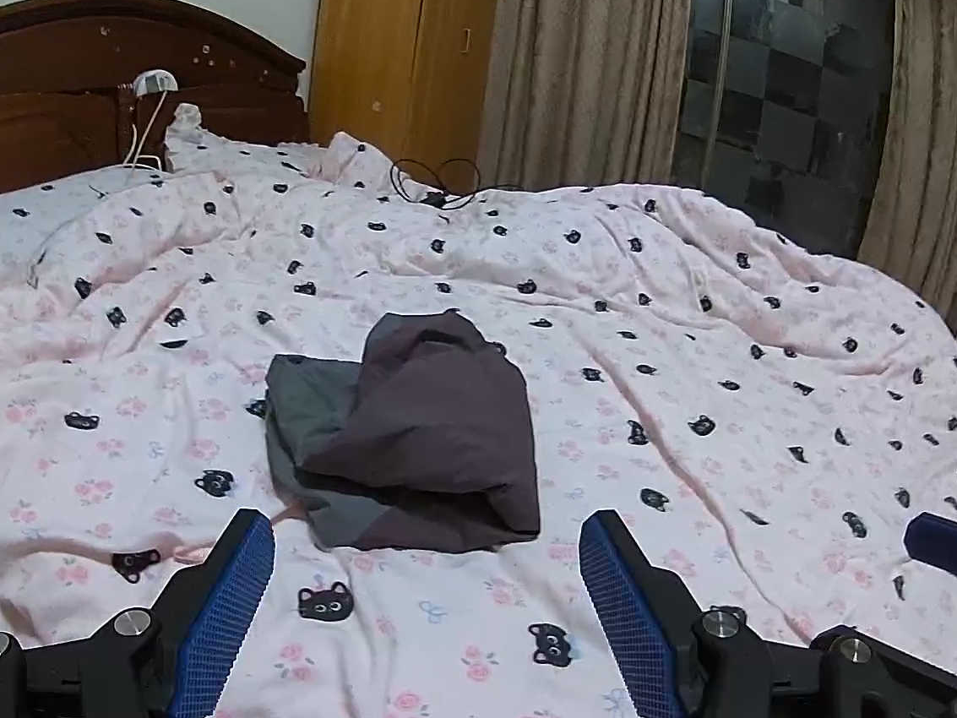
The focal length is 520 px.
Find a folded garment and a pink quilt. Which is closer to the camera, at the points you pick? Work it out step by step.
Folded garment: pixel (411, 435), depth ≈ 30.9 cm
Pink quilt: pixel (715, 405), depth ≈ 53.9 cm
Compare the depths: 30.9 < 53.9
Closer to the camera: folded garment
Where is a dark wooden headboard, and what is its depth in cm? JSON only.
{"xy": [23, 84], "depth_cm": 73.0}
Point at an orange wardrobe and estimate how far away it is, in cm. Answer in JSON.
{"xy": [403, 17], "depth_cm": 136.5}
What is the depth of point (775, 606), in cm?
27.9
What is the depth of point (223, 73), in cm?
123.7
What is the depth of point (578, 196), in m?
1.018
